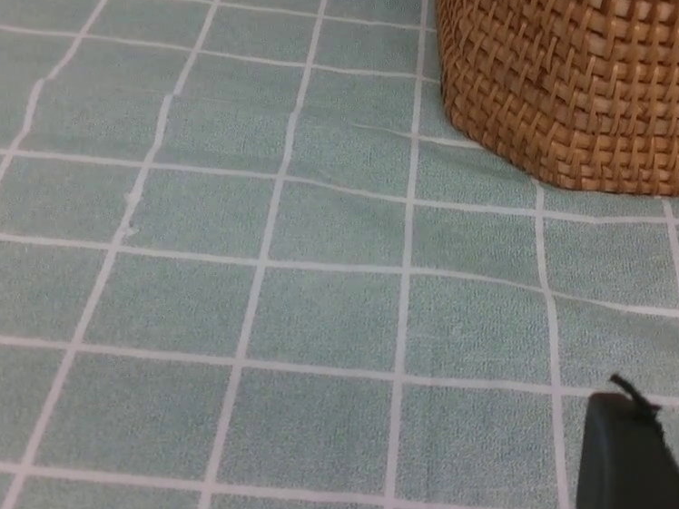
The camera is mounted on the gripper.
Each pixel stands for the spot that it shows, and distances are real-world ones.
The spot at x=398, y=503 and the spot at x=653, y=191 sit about 15.9cm from each other.
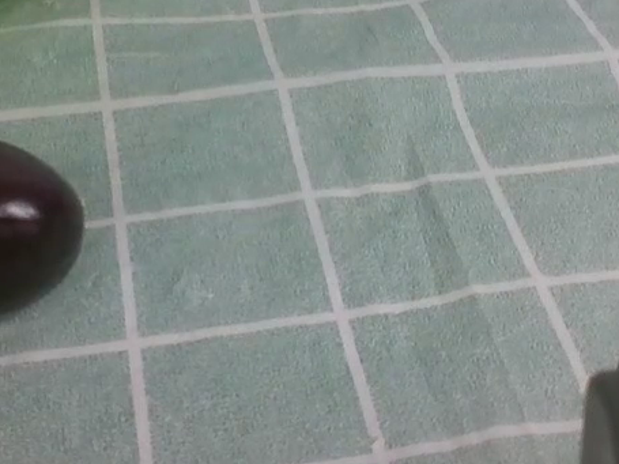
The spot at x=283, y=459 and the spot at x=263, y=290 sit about 4.7cm from each other.
